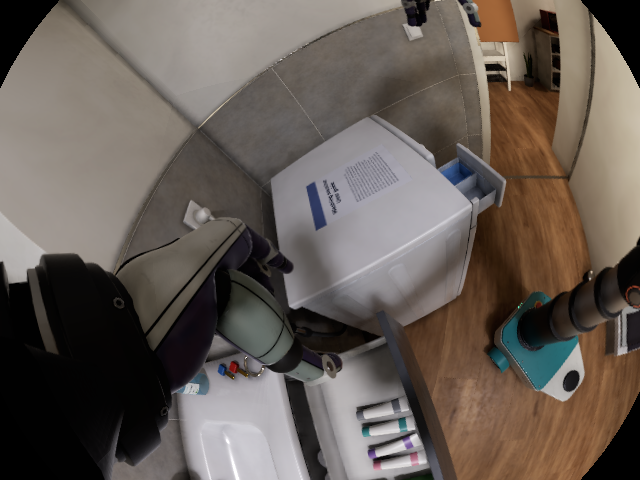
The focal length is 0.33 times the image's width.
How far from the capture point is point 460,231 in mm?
447

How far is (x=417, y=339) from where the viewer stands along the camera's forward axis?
0.996 metres

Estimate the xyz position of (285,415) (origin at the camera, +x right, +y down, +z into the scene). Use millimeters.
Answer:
(-65, 333, 306)

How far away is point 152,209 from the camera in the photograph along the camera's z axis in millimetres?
357

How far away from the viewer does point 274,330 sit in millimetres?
82

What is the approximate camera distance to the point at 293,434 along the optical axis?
28.3cm

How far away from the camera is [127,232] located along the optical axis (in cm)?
28.5

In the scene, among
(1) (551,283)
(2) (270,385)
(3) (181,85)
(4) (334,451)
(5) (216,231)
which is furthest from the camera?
(1) (551,283)

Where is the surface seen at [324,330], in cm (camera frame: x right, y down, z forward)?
(1.8, 35.5, 78.7)

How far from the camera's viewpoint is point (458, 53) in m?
0.577

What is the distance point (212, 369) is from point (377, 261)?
51.0 cm

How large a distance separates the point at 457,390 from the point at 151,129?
1.652 metres

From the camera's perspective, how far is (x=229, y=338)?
0.245ft

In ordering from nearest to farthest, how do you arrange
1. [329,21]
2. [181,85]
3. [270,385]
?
[270,385]
[329,21]
[181,85]

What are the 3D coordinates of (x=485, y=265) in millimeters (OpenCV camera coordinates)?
(954, 147, 967)

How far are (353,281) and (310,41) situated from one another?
0.833m

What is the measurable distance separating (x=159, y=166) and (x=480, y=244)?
1536 mm

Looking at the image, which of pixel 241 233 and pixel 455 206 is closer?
pixel 241 233

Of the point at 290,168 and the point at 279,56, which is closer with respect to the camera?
the point at 279,56

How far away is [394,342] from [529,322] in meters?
0.702

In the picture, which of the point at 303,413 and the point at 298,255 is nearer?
the point at 298,255

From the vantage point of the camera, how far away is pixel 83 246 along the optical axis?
187 mm

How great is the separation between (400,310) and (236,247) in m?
0.824
